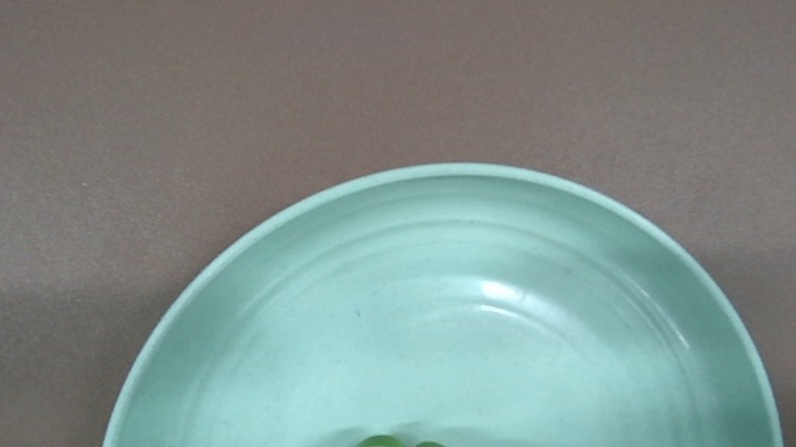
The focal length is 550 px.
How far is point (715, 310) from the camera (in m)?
0.164
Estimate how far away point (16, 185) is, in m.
0.159
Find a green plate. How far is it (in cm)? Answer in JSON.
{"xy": [494, 314], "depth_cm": 17.4}
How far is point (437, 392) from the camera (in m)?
0.173
